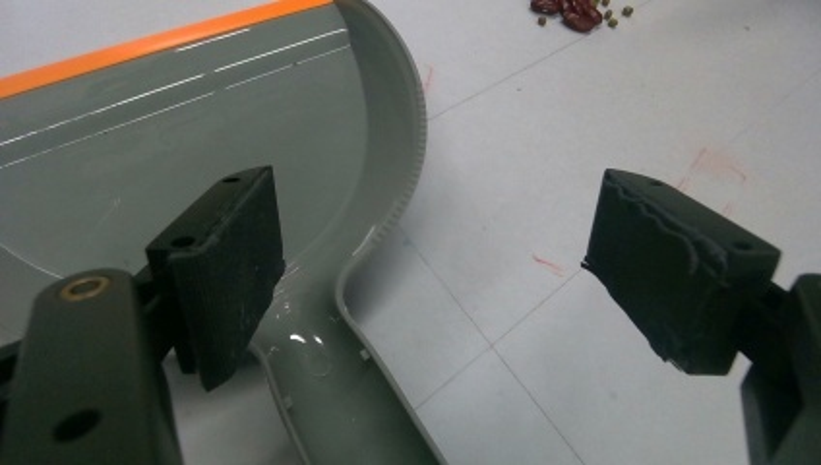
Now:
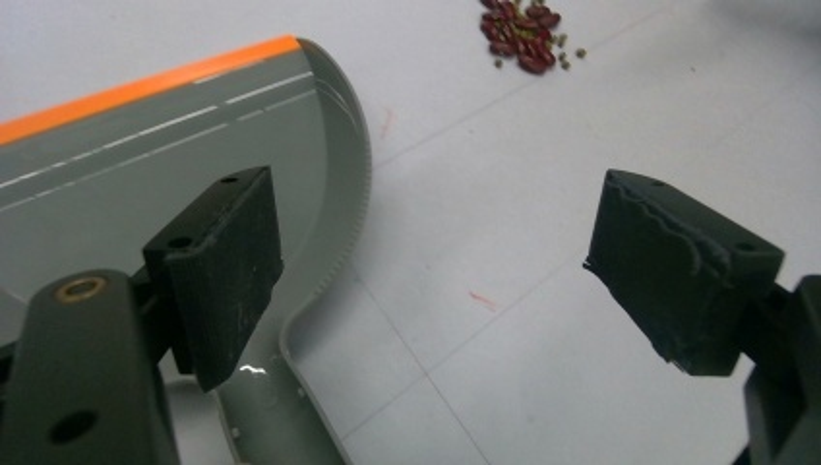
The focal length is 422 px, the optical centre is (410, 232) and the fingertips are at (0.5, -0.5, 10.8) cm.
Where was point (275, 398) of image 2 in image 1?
[330, 365]
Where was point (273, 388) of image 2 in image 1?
[328, 354]
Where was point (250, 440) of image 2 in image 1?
[304, 411]
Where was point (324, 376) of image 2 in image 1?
[384, 342]
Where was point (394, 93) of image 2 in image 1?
[434, 50]
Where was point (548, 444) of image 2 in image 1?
[636, 425]
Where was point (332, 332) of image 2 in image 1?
[384, 298]
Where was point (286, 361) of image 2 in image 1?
[345, 320]
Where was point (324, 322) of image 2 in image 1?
[375, 287]
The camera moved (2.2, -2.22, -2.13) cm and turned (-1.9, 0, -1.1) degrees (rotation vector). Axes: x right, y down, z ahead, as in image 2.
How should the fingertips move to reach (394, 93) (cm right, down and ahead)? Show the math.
Match in image 1: (434, 50)
Lens distortion: small
Without the rotation = (434, 50) rotated by (1.9, 0, 1.1) degrees = (438, 34)
Disparity in y = 34 - 93 = -59 px
Pixels from centre = 34 - 232 = -198 px
Depth = (focal length × move down - pixels from centre × move ahead) / disparity = (422 × (-2.22) - (-198) × (-2.13)) / (-59) = (-936.84 - 421.74) / (-59) = -1358.58 / (-59) = 23.0 cm
Right of the camera = (x - centre x) × depth / focal length = (394 - 410) × 23.0 / 422 = -0.9 cm
Down from the camera = (y - centre y) × depth / focal length = (93 - 232) × 23.0 / 422 = -7.6 cm
From the fingertips = (right, down, depth) - fingertips = (-0.9, -7.6, 23.0) - (0.5, -0.5, 10.8) = (-1.4, -7.1, 12.2) cm
Between the fingers? no
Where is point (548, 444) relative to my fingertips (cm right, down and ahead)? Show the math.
Match in image 1: (636, 425)
Lens distortion: small
Without the rotation = (636, 425) rotated by (1.9, 0, 1.1) degrees = (629, 413)
Disparity in x = 629 - 548 = 81 px
Pixels from centre = 629 - 410 = 219 px
Depth = (focal length × move right - pixels from centre × move ahead) / disparity = (422 × 2.2 - 219 × (-2.13)) / 81 = (928.4 - (-466.47)) / 81 = 1394.87 / 81 = 17.2 cm
Right of the camera = (x - centre x) × depth / focal length = (548 - 410) × 17.2 / 422 = 5.6 cm
Down from the camera = (y - centre y) × depth / focal length = (444 - 232) × 17.2 / 422 = 8.6 cm
From the fingertips = (right, down, depth) - fingertips = (5.6, 8.6, 17.2) - (0.5, -0.5, 10.8) = (5.1, 9.1, 6.4) cm
Between the fingers? no
